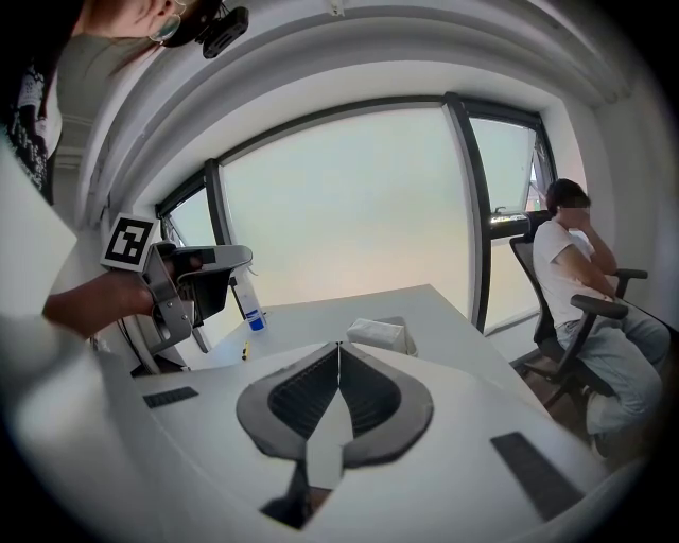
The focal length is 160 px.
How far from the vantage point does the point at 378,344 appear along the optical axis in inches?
9.69

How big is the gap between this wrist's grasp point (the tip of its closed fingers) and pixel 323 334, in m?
0.364

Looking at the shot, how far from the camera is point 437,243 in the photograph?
86.7 cm

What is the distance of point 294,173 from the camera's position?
88.9cm

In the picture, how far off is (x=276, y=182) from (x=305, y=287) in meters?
0.713

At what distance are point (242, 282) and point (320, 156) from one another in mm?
828

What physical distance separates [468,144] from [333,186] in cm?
82.7

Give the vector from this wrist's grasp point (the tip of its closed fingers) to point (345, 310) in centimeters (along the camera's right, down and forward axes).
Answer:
(2.5, 9.8, 45.0)

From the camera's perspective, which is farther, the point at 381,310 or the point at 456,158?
the point at 456,158

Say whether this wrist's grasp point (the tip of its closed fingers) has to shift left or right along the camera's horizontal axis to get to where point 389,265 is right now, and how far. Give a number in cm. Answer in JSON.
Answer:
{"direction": "right", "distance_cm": 30.6}

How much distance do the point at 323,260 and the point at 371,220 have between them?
0.381 meters

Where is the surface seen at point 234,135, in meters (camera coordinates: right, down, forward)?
(-0.643, -0.812, 0.709)

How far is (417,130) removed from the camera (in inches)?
28.51

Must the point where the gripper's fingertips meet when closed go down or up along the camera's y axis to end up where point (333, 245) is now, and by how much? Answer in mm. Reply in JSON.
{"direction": "up", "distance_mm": 187}

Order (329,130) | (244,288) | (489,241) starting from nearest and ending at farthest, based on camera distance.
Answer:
(244,288), (489,241), (329,130)

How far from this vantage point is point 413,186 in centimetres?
81.3

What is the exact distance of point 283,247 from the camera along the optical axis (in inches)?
39.81

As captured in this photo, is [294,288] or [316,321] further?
[294,288]

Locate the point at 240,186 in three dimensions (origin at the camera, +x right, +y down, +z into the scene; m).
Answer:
(-0.702, -0.574, 0.952)

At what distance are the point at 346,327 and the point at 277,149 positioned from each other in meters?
1.111

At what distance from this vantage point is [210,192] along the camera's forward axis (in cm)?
89.1

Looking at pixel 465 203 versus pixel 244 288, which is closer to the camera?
pixel 244 288

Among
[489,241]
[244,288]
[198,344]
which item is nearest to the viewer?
[244,288]

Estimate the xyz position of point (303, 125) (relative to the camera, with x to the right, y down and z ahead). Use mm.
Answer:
(-219, -862, 774)

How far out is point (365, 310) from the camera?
0.529 m

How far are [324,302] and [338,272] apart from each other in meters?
0.367

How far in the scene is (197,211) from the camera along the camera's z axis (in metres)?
1.066
